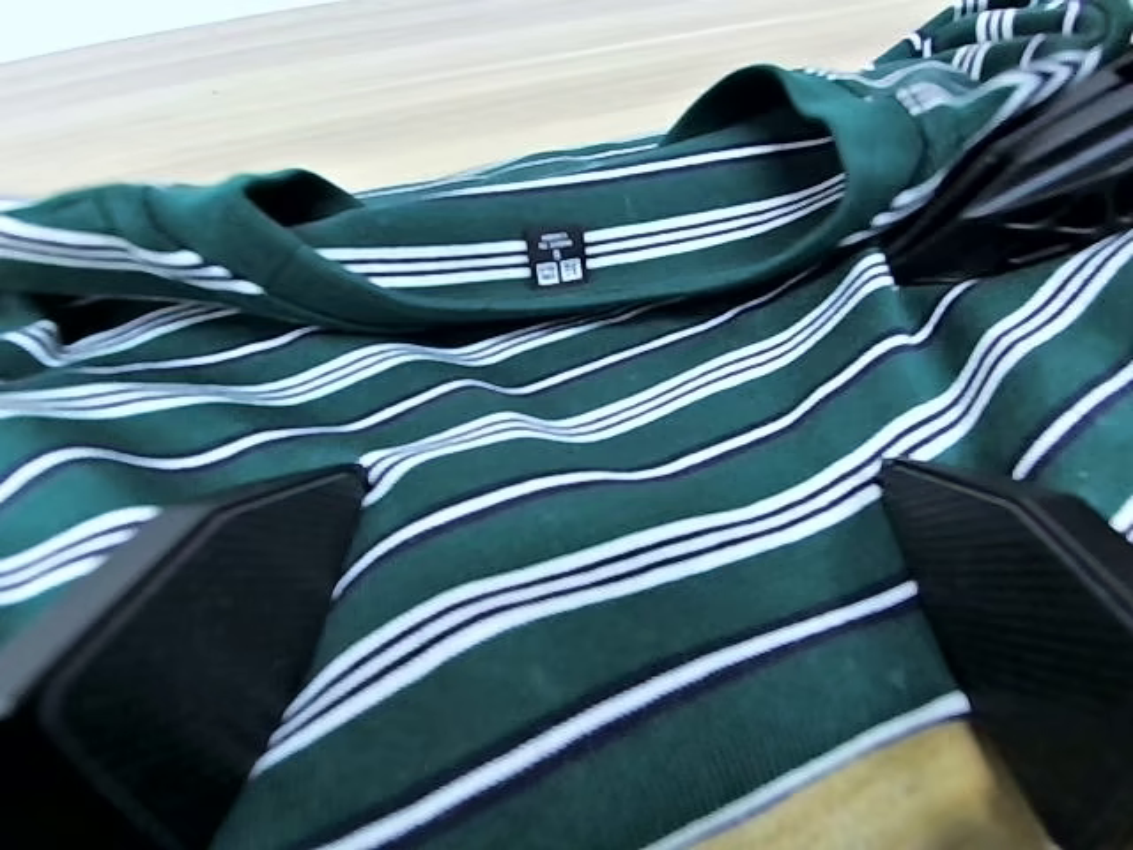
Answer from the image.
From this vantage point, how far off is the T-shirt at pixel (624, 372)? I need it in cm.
13.4 cm

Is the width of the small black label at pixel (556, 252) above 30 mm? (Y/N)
N

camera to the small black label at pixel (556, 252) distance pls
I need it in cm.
14.8 cm

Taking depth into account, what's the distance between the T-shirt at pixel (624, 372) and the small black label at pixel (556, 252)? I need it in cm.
4.2 cm

